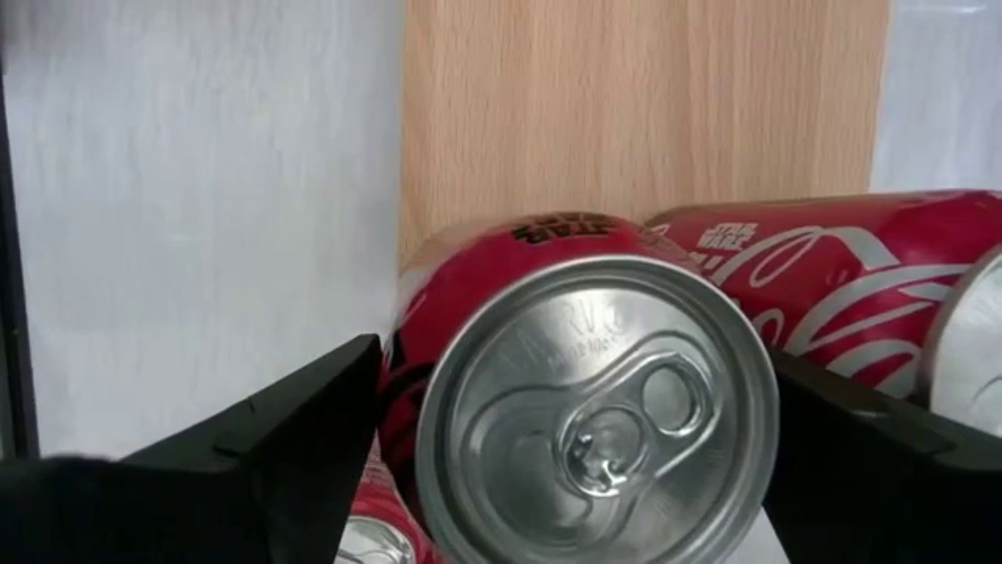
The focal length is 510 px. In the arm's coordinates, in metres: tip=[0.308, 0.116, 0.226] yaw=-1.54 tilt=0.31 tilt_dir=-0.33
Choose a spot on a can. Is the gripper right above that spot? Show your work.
Can: at (580, 428)
Going straight down, the gripper lands at: (547, 368)
Error right in the image ~ -0.003 m
Error up in the image ~ 0.000 m
Image right, in the arm's axes = (cos(yaw), sin(yaw)) = (cos(-1.54), sin(-1.54)) = (0.031, -1.000)
Image up, in the arm's axes = (-sin(yaw), cos(yaw)) = (1.000, 0.031)
Move = error right * image right + error up * image up = -0.003 * (0.031, -1.000) + 0.000 * (1.000, 0.031) = (0.000, 0.003) m
Target = tip + move = (0.308, 0.116) + (0.000, 0.003) = (0.308, 0.119) m
Length of the move = sqrt(0.000**2 + 0.003**2) = 0.003 m
Lined up (within 0.02 m)? 0.003 < 0.02, so yes
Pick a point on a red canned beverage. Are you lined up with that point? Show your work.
Red canned beverage: at (384, 539)
Going straight down, the gripper lands at: (547, 368)
Error right in the image ~ -0.048 m
Error up in the image ~ -0.101 m
Image right, in the arm's axes = (cos(yaw), sin(yaw)) = (cos(-1.54), sin(-1.54)) = (0.031, -1.000)
Image up, in the arm's axes = (-sin(yaw), cos(yaw)) = (1.000, 0.031)
Move = error right * image right + error up * image up = -0.048 * (0.031, -1.000) + (-0.101) * (1.000, 0.031) = (-0.102, 0.045) m
Target = tip + move = (0.308, 0.116) + (-0.102, 0.045) = (0.206, 0.161) m
Length of the move = sqrt((-0.102)**2 + 0.045**2) = 0.111 m
Lined up (within 0.02 m)? 0.111 >= 0.02, so no
